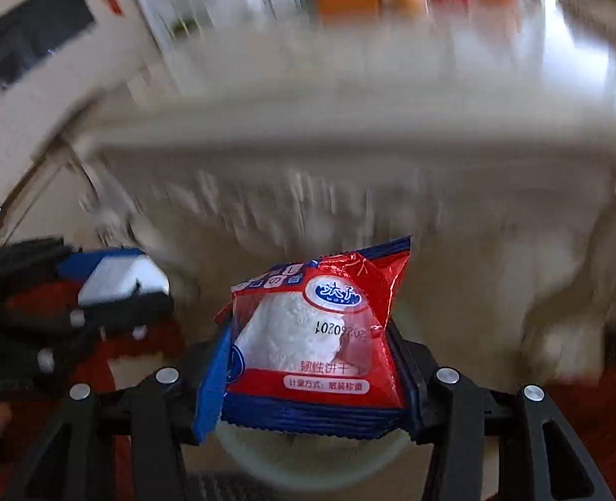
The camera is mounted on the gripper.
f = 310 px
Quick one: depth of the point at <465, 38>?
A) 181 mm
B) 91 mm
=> A
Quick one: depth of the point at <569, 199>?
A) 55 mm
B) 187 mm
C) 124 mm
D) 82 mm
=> B
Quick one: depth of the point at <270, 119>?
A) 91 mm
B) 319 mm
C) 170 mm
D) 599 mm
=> C
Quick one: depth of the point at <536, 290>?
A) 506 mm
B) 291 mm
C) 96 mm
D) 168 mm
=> A
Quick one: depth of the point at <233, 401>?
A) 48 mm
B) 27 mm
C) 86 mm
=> C
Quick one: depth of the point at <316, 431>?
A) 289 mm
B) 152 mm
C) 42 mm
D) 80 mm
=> D
